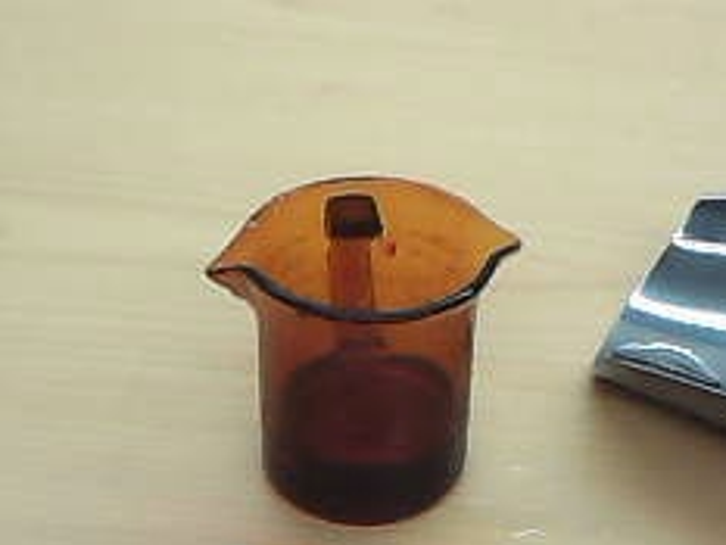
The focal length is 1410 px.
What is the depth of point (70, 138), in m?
0.484
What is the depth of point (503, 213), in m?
0.448
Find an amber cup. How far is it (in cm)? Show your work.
Pixel: (366, 272)
Edge pixels: (299, 506), (382, 180)
Size in the image = √((382 - 299)² + (506 - 180)²) = 336 px
Physical size ≈ 7.8 cm
Depth = focal length × physical size / size in the image = 1410 × 7.8 / 336 = 32.7 cm
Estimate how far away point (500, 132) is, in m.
0.494
